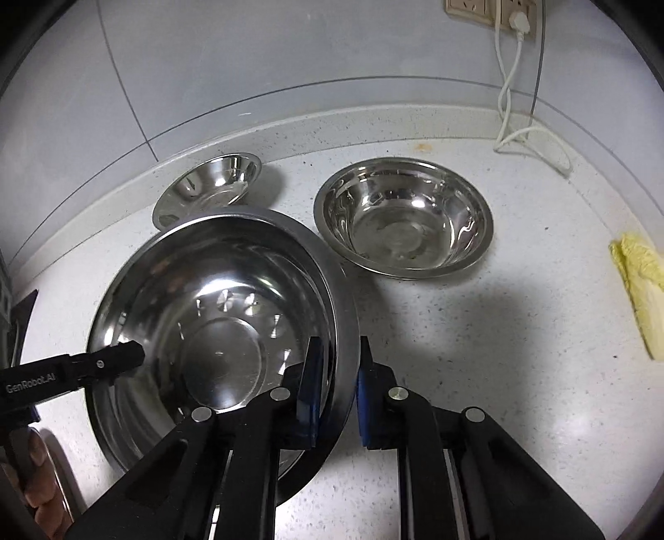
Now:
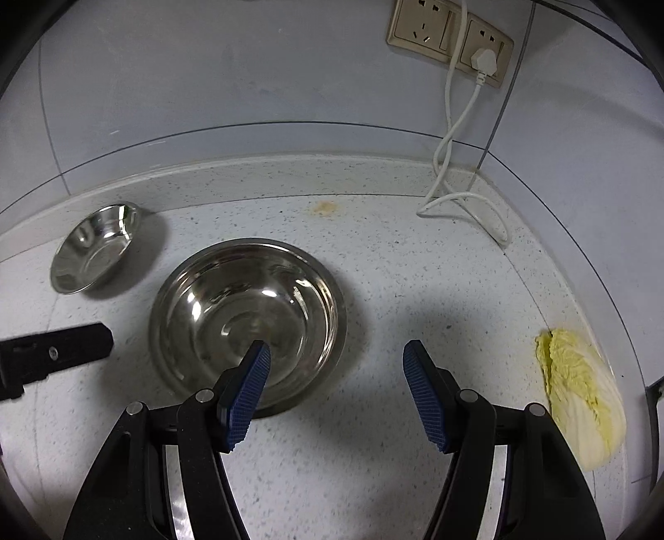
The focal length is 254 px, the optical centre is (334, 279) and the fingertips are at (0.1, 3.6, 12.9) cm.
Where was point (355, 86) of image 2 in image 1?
[428, 46]
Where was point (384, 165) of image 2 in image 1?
[460, 111]
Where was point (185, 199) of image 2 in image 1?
[293, 148]
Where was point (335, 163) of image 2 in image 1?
[423, 110]
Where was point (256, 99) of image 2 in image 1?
[349, 57]
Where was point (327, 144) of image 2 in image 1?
[412, 95]
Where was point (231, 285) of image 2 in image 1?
[385, 191]
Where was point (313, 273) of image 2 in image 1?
[454, 181]
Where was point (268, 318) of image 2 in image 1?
[418, 222]
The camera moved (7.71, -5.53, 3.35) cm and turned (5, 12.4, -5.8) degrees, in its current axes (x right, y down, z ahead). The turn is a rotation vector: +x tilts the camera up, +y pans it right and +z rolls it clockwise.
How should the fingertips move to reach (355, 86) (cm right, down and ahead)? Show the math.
In image 1: (428, 46)
Lens distortion: too large to triangulate
Depth by eye ≈ 22.2 cm
Right of the camera ≈ 2.3 cm
Down from the camera ≈ -21.5 cm
From the fingertips = (right, down, depth) − fingertips = (2.3, -21.5, 22.2) − (0.1, 3.6, 12.9) = (2.2, -25.1, 9.3) cm
Is that point where the fingertips would close? no
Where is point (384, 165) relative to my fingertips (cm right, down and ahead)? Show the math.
In image 1: (460, 111)
Lens distortion: too large to triangulate
Depth by eye ≈ 29.5 cm
Right of the camera ≈ 6.3 cm
Down from the camera ≈ -14.4 cm
From the fingertips = (right, down, depth) − fingertips = (6.3, -14.4, 29.5) − (0.1, 3.6, 12.9) = (6.2, -18.0, 16.6) cm
Is that point where the fingertips would close? no
